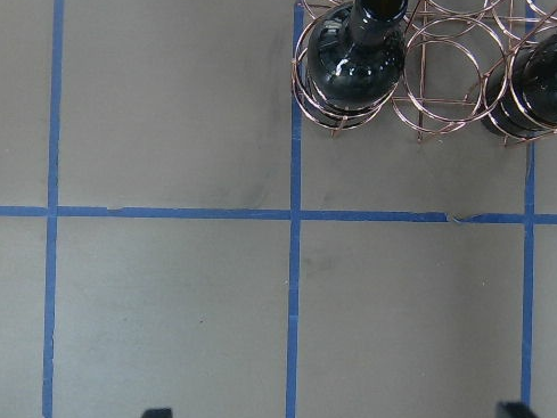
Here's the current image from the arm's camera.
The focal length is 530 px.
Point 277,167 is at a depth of 534 millimetres.
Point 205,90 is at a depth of 537 millimetres.
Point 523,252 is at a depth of 526 millimetres.
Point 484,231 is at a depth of 528 millimetres.
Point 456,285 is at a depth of 527 millimetres.
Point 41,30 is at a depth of 542 millimetres.
